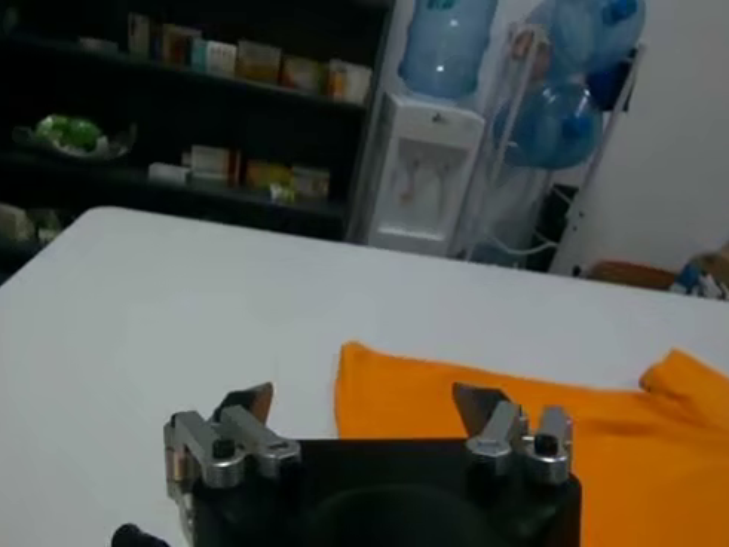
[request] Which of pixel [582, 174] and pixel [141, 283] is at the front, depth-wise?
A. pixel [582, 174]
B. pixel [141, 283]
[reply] B
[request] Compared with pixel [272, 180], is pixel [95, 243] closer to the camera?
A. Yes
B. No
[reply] A
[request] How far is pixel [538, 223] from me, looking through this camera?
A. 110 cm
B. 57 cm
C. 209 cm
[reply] C
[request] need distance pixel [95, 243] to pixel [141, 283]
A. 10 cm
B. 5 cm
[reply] A
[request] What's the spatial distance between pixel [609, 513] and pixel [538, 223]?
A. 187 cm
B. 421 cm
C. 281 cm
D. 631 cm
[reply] A
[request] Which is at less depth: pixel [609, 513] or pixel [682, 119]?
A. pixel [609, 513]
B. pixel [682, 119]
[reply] A
